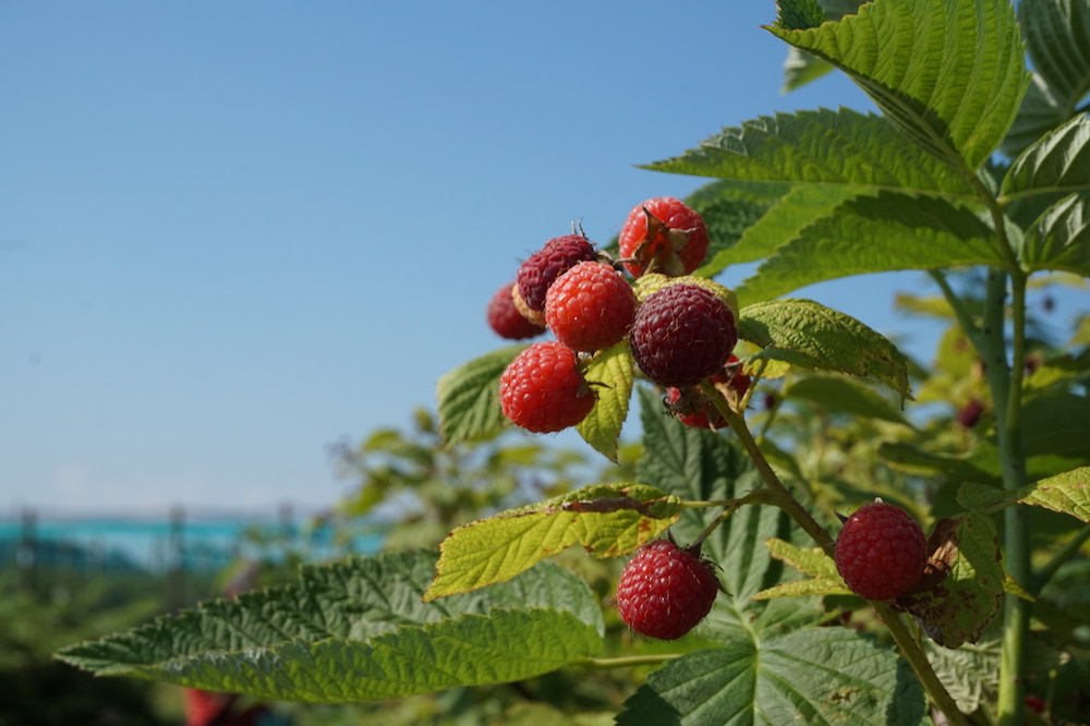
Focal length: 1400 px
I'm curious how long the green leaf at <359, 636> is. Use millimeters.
~113 millimeters
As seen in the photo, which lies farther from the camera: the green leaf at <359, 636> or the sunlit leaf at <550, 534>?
the green leaf
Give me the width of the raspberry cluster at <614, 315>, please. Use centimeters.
~4.2 centimeters
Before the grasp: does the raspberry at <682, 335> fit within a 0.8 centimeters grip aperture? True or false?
false
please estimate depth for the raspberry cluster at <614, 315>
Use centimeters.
~25.0 centimeters
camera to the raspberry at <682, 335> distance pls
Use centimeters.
~23.1 centimeters
